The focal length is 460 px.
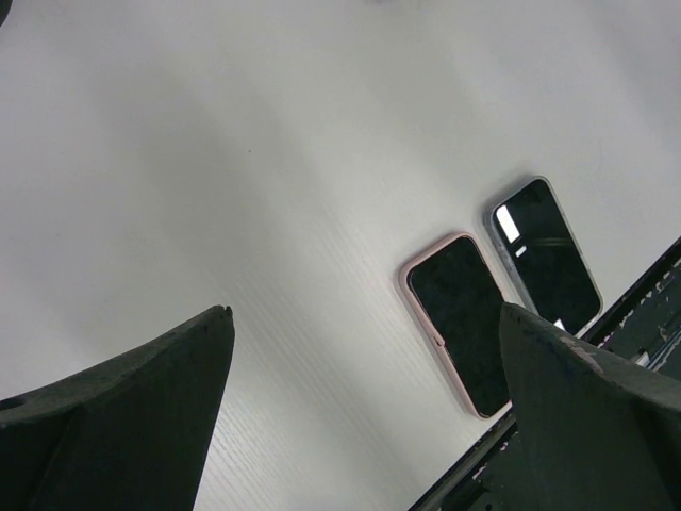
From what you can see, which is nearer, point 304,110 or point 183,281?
point 183,281

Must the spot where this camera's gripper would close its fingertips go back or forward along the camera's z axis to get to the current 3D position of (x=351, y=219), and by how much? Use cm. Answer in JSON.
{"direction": "forward", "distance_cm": 19.8}

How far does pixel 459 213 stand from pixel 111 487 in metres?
0.336

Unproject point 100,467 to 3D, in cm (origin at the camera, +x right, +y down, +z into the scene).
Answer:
(-4.0, 3.6, 7.9)

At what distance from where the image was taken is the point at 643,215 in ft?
1.484

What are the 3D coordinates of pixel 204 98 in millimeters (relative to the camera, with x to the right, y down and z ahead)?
(-90, -105, 314)

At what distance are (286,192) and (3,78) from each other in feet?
0.577

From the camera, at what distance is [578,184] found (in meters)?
0.423

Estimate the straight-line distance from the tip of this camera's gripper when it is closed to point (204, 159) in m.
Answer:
0.209

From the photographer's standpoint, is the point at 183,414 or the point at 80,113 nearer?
the point at 183,414

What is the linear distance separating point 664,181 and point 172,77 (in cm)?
48.1

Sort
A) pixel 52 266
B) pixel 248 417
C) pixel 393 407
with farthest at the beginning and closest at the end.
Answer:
pixel 393 407 > pixel 248 417 > pixel 52 266

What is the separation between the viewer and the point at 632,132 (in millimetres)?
447

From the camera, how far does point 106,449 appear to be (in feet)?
0.264

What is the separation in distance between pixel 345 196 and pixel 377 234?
38mm

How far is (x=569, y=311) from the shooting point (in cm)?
40.8

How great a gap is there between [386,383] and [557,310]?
6.84 inches

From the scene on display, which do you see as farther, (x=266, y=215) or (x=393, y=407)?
(x=393, y=407)

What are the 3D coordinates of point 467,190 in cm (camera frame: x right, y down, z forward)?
(10.8, -5.5, 38.1)

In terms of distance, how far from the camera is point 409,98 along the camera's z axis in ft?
1.192

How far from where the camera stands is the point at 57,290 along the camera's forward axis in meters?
0.286

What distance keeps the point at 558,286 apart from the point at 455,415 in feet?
0.485

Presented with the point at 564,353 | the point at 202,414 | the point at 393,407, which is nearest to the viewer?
the point at 564,353

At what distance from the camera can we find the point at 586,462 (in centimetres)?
8.5

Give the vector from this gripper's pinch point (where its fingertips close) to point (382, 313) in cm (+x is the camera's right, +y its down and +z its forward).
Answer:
(2.5, 2.6, 20.6)

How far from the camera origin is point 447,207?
1.228 feet

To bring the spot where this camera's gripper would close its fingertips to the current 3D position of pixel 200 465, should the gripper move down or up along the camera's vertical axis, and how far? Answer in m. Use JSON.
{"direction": "down", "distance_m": 0.037}
